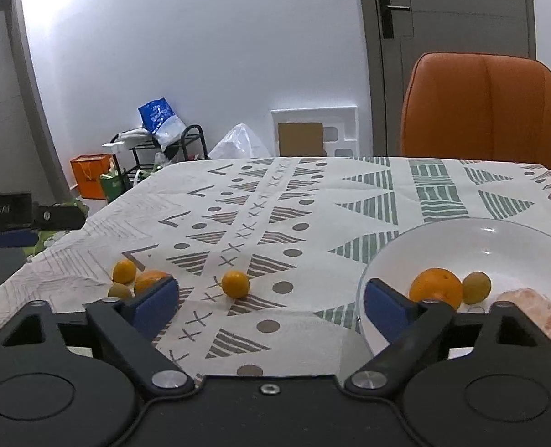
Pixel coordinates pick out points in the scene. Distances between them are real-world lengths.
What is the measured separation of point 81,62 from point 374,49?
1985 mm

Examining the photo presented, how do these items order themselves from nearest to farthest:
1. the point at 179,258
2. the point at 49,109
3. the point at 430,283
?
1. the point at 430,283
2. the point at 179,258
3. the point at 49,109

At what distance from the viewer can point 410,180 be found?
0.43m

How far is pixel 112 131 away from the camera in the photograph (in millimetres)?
2197

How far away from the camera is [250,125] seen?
73.07 inches

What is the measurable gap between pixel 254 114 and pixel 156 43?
76.6 cm

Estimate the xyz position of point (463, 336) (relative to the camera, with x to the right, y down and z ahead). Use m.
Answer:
(0.051, 0.031, 0.078)

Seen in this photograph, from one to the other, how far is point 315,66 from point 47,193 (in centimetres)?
235.4

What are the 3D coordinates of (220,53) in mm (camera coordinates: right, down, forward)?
(-304, -926, 1686)

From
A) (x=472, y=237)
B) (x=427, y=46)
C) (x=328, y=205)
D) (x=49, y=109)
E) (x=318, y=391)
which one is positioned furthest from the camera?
(x=49, y=109)

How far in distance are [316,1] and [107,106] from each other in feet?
5.22

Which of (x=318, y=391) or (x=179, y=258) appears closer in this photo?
(x=318, y=391)

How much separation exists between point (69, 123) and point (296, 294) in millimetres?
2755

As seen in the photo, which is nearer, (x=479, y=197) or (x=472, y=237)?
(x=472, y=237)

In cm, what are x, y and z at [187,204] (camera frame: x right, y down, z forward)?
(-12.4, -2.6, 47.0)

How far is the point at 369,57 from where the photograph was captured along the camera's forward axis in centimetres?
146.2

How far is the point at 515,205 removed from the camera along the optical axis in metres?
0.34

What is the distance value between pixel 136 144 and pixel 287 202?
1.85 metres

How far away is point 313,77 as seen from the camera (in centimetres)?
160.9

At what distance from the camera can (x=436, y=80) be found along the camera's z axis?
0.62 metres

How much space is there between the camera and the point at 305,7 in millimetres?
1423

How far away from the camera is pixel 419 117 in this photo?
2.052ft

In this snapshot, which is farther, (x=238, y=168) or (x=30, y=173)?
(x=30, y=173)
